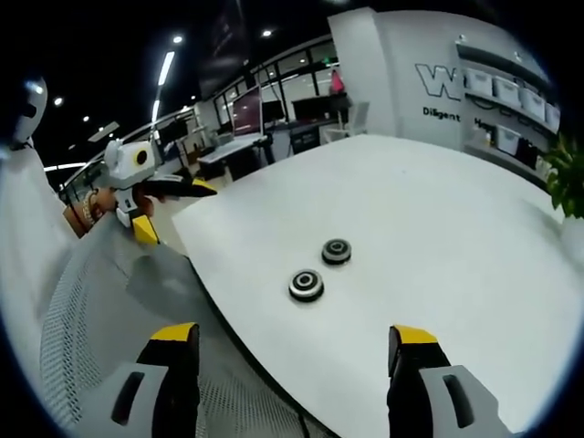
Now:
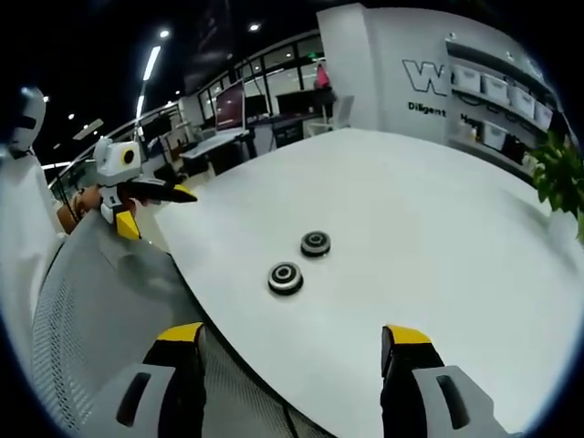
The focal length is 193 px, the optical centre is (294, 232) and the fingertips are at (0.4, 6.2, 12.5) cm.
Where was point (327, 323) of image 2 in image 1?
[346, 330]
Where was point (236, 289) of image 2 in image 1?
[256, 296]
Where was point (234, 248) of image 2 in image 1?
[253, 254]
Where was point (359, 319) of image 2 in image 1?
[378, 327]
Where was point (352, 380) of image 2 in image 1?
[367, 385]
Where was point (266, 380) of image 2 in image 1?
[282, 387]
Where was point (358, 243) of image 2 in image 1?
[378, 250]
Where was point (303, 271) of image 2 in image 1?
[324, 278]
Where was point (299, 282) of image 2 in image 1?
[320, 289]
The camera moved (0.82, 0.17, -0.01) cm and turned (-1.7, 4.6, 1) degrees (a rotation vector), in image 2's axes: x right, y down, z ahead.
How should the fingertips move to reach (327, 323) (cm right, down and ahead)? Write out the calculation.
Same point in image 1: (346, 330)
Lens distortion: too large to triangulate
Estimated depth ~ 19.3 cm
Right of the camera ~ 3.6 cm
Down from the camera ~ 10.0 cm
From the fingertips = (right, down, depth) - fingertips = (3.6, 10.0, 19.3) - (0.4, 6.2, 12.5) = (3.2, 3.8, 6.8) cm
If I closed now, would that point be between the fingertips? no
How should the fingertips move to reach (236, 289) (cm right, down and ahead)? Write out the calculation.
Same point in image 1: (256, 296)
Lens distortion: small
With the camera's turn undone = (256, 296) rotated by (1.7, -4.6, -1) degrees = (241, 292)
Parallax in x = 241 - 236 = 5 px, too small to triangulate
Estimated depth ~ 24.6 cm
Right of the camera ~ -7.8 cm
Down from the camera ~ 7.8 cm
From the fingertips = (right, down, depth) - fingertips = (-7.8, 7.8, 24.6) - (0.4, 6.2, 12.5) = (-8.2, 1.6, 12.1) cm
If I closed now, would that point be between the fingertips? no
